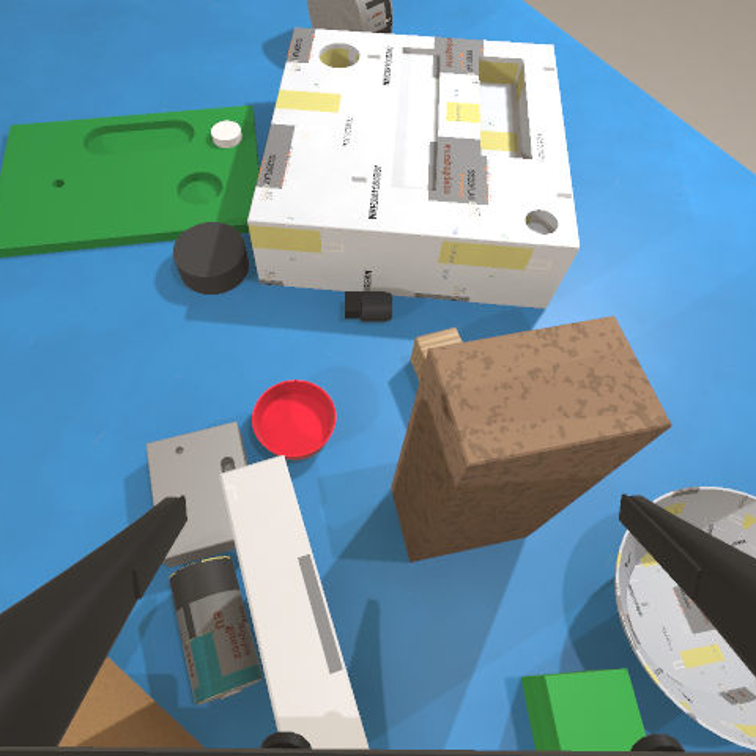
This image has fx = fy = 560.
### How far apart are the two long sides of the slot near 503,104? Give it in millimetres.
35

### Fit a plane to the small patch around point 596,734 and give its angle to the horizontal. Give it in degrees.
0

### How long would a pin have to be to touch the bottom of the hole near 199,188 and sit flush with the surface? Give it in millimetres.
8

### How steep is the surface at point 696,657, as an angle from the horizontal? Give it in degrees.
0

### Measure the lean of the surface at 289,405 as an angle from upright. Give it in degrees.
90

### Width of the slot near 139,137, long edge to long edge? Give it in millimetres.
36

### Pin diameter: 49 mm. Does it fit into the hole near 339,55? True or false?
false

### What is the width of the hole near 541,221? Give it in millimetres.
21

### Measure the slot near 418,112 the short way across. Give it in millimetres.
30

